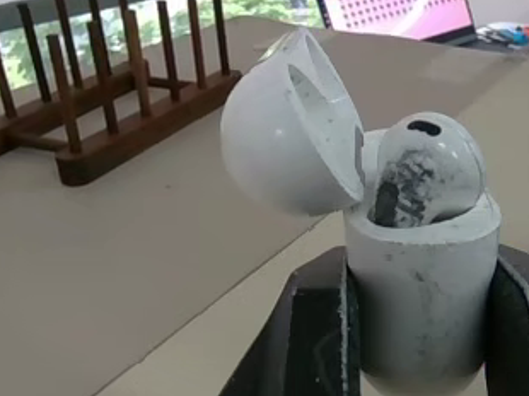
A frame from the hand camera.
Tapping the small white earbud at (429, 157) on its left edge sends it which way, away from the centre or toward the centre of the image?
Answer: away from the centre
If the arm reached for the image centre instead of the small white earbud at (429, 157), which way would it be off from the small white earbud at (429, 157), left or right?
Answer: left
